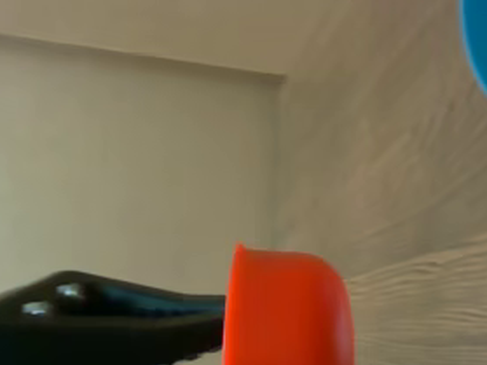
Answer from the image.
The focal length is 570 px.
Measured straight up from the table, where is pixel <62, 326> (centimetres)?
27.4
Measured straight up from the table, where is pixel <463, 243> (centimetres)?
0.0
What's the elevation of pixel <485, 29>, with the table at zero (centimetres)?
9.5
